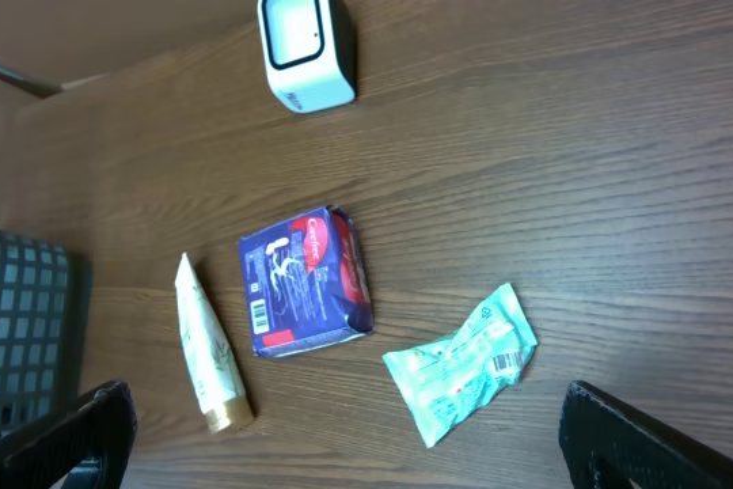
The lateral move that lines the hand up with the purple pack is 0.036 meters left.
Measured from the camera, the purple pack is 0.417 meters away.
The separation between the fingertips and the white tube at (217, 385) measures 0.424 meters.
The axial distance from the jaws to the white barcode at (257, 306) is 0.311 meters.
Along the gripper's pointing direction, the green packet lies ahead of the fingertips by 0.223 meters.
Measured against the claw, the white barcode at (257, 306) lies left.
Aligning the TCP with the green packet requires a shift to the right.
